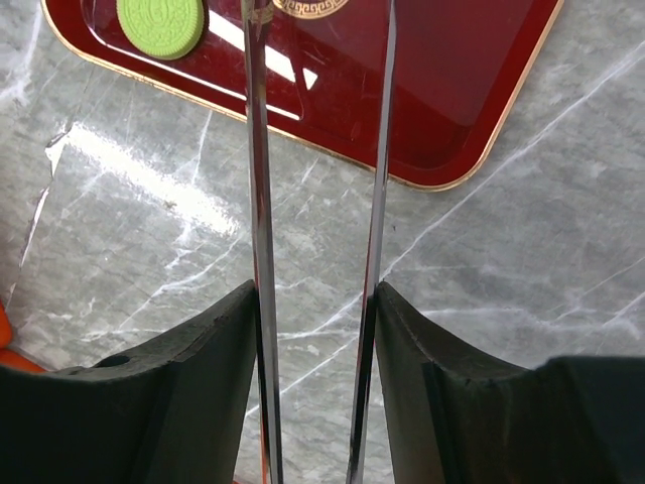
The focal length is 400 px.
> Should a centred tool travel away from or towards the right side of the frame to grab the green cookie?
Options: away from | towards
away from
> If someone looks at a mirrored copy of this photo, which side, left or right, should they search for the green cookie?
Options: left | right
right
